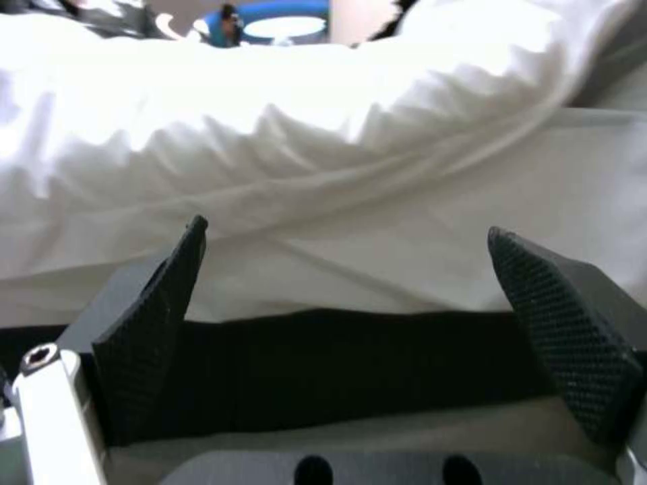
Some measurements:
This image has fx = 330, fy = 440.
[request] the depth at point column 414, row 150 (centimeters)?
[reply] 33.7
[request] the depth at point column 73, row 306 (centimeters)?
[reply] 29.4
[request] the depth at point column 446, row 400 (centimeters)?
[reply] 46.1
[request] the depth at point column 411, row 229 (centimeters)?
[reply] 37.3
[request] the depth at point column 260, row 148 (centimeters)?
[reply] 28.5
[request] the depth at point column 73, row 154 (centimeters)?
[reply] 24.8
